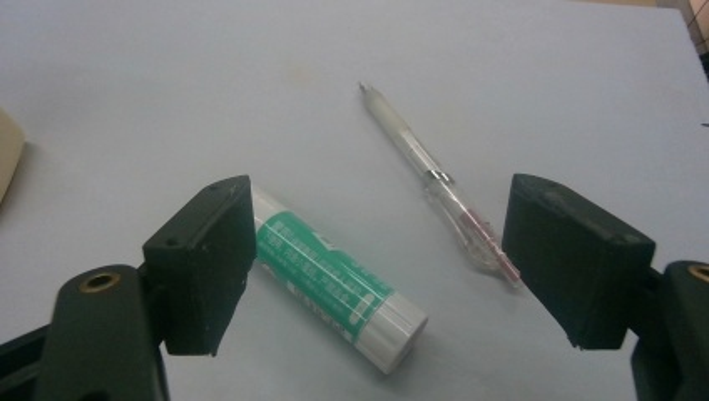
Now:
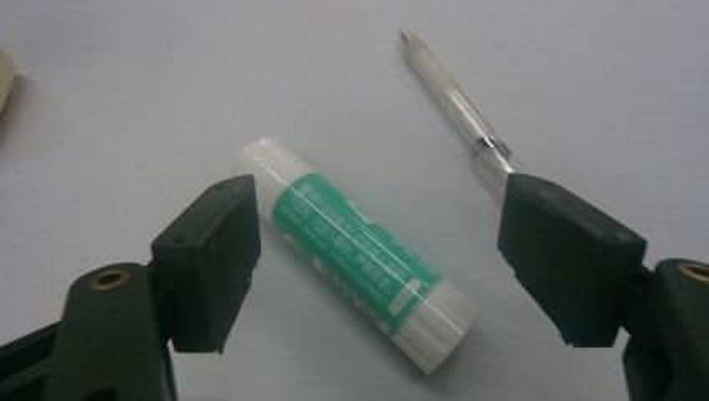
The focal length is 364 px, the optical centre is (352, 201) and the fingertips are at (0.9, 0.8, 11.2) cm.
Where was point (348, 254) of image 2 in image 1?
[314, 276]
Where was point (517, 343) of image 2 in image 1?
[465, 343]
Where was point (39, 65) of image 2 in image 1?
[46, 131]
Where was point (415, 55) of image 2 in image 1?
[372, 102]
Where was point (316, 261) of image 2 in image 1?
[290, 285]
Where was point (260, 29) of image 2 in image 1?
[239, 88]
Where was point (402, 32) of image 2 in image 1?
[361, 84]
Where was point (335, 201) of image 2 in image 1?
[303, 233]
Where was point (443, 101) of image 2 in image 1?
[397, 140]
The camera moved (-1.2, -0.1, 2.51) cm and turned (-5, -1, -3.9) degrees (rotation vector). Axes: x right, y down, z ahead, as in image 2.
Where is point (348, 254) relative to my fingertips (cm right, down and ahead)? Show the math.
In image 1: (314, 276)
Lens distortion: small
Corrected for the turn = (314, 276) rotated by (5, 1, 3.9) degrees = (317, 241)
Parallax in x = 317 - 348 = -31 px
Pixels from centre = 317 - 352 = -35 px
Depth = (focal length · move right - pixels from centre · move ahead) / parallax = (364 · (-1.2) - (-35) · 2.51) / (-31) = (-436.8 - (-87.85)) / (-31) = -348.95 / (-31) = 11.3 cm
Right of the camera = (x - centre x) · depth / focal length = (348 - 352) · 11.3 / 364 = -0.1 cm
Down from the camera = (y - centre y) · depth / focal length = (254 - 201) · 11.3 / 364 = 1.6 cm
From the fingertips = (right, down, depth) - fingertips = (-0.1, 1.6, 11.3) - (0.9, 0.8, 11.2) = (-1.0, 0.8, 0.1) cm
Would the fingertips close on that exact spot? yes
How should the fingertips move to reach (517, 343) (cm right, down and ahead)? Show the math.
In image 1: (465, 343)
Lens distortion: small
Corrected for the turn = (465, 343) rotated by (5, 1, 3.9) degrees = (460, 315)
Parallax in x = 460 - 517 = -57 px
Pixels from centre = 460 - 352 = 108 px
Depth = (focal length · move right - pixels from centre · move ahead) / parallax = (364 · (-1.2) - 108 · 2.51) / (-57) = (-436.8 - 271.08) / (-57) = -707.88 / (-57) = 12.4 cm
Right of the camera = (x - centre x) · depth / focal length = (517 - 352) · 12.4 / 364 = 5.6 cm
Down from the camera = (y - centre y) · depth / focal length = (343 - 201) · 12.4 / 364 = 4.8 cm
From the fingertips = (right, down, depth) - fingertips = (5.6, 4.8, 12.4) - (0.9, 0.8, 11.2) = (4.7, 4.0, 1.2) cm
Would the fingertips close on that exact spot? no
